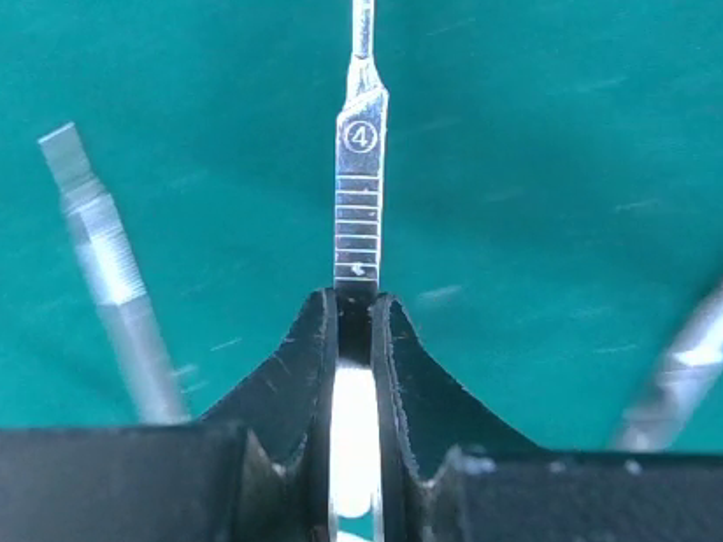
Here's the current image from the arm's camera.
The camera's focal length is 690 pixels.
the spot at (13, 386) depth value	235mm.
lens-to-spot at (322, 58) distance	154mm.
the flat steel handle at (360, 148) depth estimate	129mm.
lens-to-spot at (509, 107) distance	153mm.
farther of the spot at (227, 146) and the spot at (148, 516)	The spot at (227, 146).
